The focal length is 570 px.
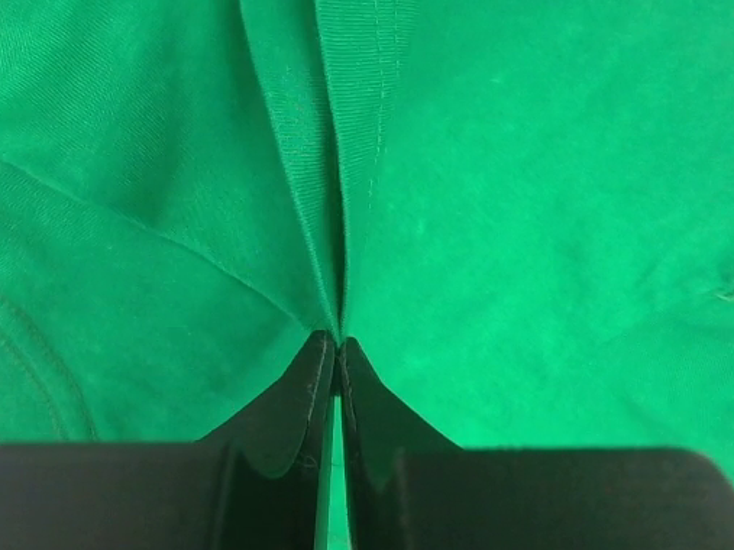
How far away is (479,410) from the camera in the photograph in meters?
0.22

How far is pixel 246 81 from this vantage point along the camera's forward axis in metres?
0.14

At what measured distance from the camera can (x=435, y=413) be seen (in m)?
0.21

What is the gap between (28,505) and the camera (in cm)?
3.1

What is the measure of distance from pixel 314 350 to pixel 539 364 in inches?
4.59

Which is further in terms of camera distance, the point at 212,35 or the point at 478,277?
the point at 478,277

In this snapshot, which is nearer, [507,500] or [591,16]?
[507,500]

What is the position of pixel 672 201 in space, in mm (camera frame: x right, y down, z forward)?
(107, -26, 203)

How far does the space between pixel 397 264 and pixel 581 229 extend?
66 millimetres

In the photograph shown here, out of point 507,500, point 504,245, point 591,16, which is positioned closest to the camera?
point 507,500

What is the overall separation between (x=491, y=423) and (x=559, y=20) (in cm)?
14.1

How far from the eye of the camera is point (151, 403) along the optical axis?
17.5 centimetres

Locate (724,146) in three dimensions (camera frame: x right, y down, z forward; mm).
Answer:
(123, -44, 200)

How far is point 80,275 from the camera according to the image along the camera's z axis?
15.3 cm

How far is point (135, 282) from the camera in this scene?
0.519ft

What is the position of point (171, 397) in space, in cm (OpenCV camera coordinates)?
(-6.2, 3.9, 17.6)

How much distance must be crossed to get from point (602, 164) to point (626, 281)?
0.05 m

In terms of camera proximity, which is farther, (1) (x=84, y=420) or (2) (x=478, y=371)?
(2) (x=478, y=371)

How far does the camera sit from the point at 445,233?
0.596 ft

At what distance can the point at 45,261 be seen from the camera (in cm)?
14.9

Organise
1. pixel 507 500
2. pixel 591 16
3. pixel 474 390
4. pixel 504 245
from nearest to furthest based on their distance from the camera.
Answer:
pixel 507 500 < pixel 591 16 < pixel 504 245 < pixel 474 390

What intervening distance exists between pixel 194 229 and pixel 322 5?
0.221 ft

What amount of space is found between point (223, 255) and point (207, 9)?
0.211ft
